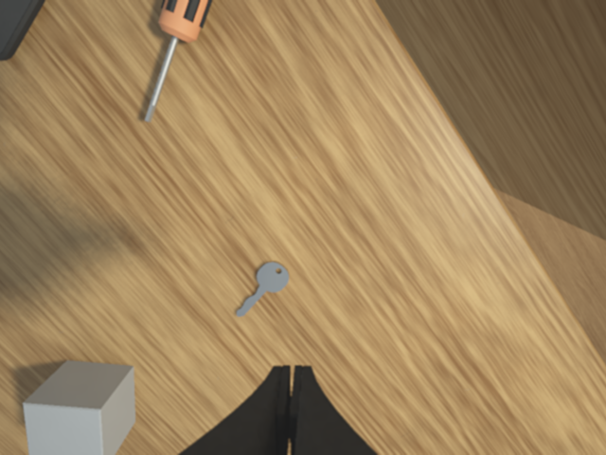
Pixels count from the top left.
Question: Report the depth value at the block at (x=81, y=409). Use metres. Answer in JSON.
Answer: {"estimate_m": 0.260}

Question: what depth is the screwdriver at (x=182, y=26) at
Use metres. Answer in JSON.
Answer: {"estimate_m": 0.224}

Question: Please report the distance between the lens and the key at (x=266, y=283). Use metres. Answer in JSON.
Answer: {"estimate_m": 0.278}

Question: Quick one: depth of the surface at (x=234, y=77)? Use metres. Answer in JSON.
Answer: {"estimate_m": 0.248}

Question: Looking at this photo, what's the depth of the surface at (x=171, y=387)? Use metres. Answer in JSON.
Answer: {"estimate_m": 0.307}

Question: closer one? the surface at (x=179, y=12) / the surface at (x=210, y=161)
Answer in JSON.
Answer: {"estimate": "surface at (x=179, y=12)"}

